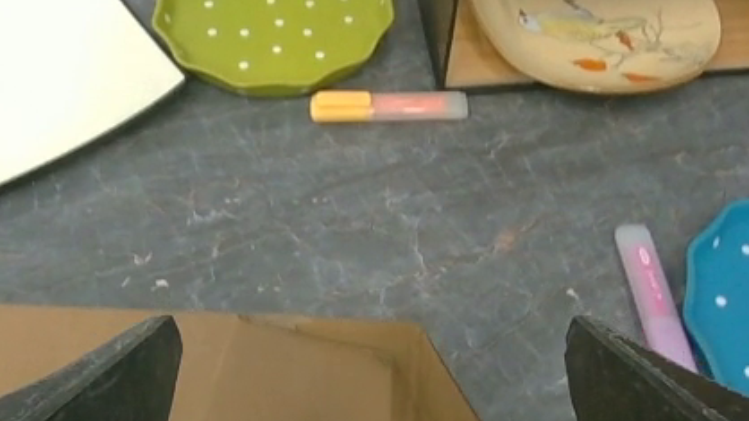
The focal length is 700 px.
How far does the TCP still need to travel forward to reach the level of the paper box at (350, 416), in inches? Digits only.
0.7
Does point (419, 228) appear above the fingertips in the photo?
yes
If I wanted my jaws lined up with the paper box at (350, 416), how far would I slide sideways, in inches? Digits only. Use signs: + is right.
-0.3
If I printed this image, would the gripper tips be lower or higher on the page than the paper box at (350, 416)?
higher
